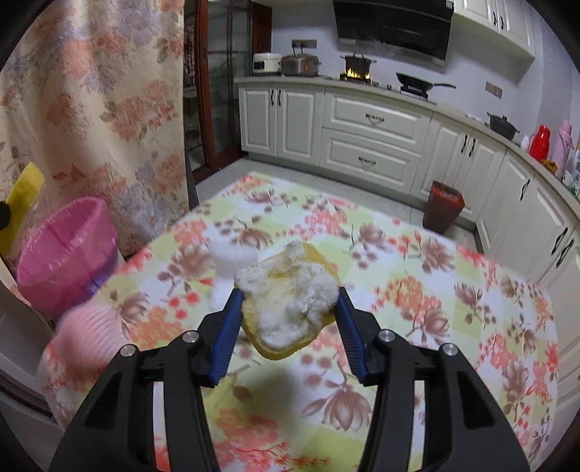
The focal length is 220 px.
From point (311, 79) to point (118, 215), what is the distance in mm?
1436

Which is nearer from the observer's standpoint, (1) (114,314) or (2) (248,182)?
(1) (114,314)

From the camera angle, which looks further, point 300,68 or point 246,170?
point 246,170

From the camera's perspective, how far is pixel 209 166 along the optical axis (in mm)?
1836

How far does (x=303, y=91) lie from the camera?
4.378ft

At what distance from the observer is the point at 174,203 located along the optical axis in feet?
2.055

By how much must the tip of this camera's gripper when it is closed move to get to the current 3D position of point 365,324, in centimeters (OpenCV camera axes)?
(3.2, 0.0, -4.2)

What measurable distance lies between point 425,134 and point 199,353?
155.1 centimetres

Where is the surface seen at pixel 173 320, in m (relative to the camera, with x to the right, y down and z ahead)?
(-0.140, 0.098, 0.231)

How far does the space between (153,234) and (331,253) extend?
1.648 feet

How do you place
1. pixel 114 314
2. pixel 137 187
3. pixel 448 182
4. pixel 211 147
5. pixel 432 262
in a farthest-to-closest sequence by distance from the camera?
1. pixel 211 147
2. pixel 448 182
3. pixel 137 187
4. pixel 432 262
5. pixel 114 314

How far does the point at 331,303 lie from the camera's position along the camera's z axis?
0.111 m

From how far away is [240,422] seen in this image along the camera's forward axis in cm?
15.4

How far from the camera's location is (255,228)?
1.171 feet

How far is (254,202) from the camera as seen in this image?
41.2cm

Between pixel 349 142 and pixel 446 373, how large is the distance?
1.595m

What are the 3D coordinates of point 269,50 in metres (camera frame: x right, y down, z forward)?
(-0.190, -1.849, 1.609)

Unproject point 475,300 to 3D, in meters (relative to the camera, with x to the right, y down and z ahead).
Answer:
(0.288, 0.094, 0.246)

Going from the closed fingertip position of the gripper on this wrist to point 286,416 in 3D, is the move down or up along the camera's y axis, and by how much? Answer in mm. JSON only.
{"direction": "down", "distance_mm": 129}

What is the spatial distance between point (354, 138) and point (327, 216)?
1261mm

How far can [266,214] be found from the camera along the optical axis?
1.263ft

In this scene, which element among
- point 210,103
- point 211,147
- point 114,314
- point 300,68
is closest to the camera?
point 114,314

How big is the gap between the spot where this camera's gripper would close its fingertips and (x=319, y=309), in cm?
2.5

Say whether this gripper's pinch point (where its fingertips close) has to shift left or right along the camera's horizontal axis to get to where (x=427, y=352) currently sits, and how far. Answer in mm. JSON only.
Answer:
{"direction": "right", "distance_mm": 54}

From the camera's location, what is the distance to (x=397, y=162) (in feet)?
4.358

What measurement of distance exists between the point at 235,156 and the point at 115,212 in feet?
5.707
